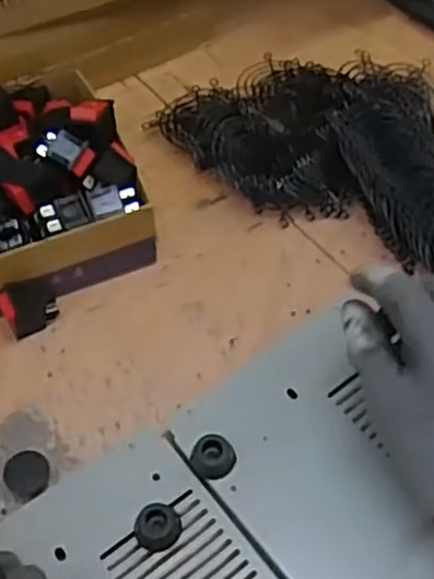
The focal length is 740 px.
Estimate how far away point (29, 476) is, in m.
0.414
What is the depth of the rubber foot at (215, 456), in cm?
40.9
